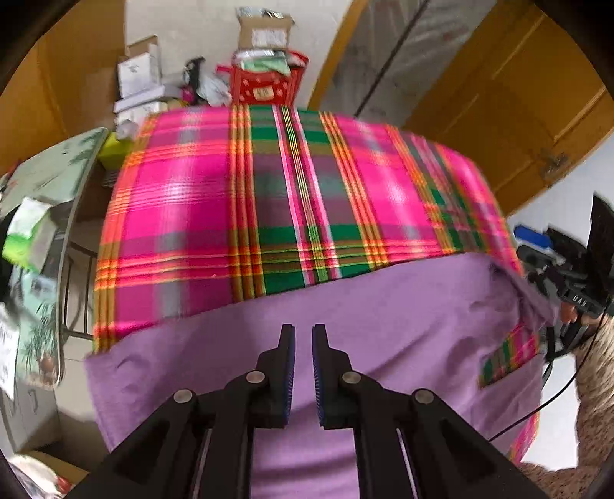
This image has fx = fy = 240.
How much distance separates the camera from the spot at (131, 258) (cm)? Roughly is fine. Answer in a sentence.
Answer:
As far as I can tell, the spot at (131, 258) is 18 cm from the camera.
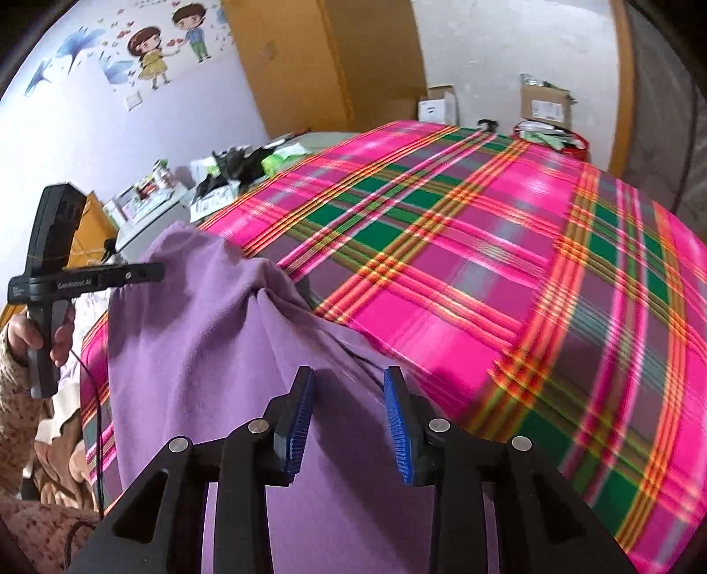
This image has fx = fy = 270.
How much distance separates the camera from the spot at (279, 469) (cm)? Roughly is fine. Answer in a sentence.
Answer:
As far as I can tell, the spot at (279, 469) is 6 cm from the camera.
